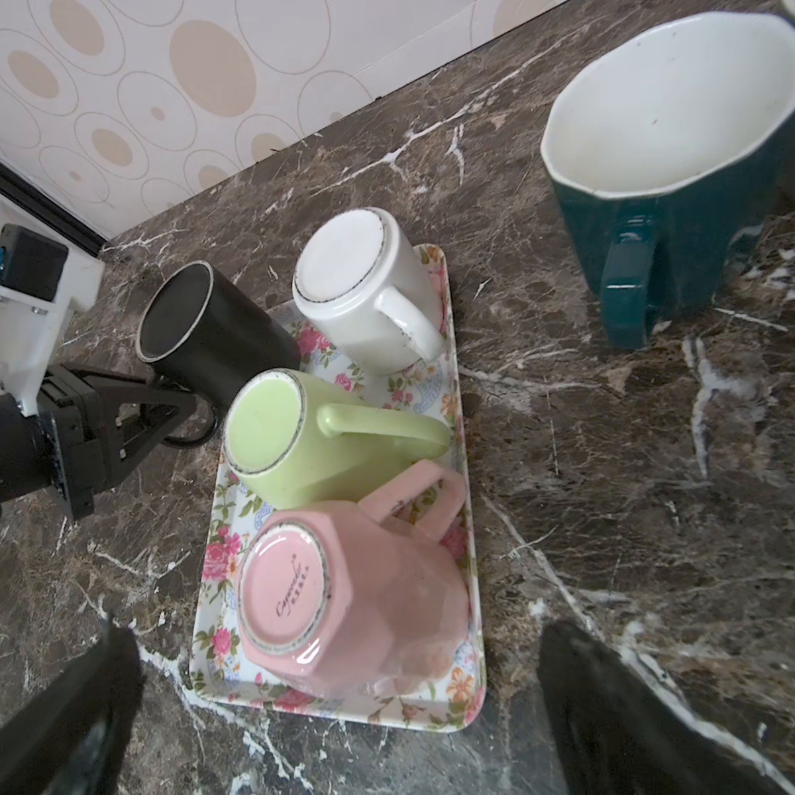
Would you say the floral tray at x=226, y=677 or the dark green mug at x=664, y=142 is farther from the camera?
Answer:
the floral tray
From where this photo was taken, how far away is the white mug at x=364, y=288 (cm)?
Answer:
26.8 cm
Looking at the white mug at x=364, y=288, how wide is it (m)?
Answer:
0.079 m
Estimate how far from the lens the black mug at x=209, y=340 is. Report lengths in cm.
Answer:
30.7 cm
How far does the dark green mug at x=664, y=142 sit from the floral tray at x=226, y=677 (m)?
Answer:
0.395 m
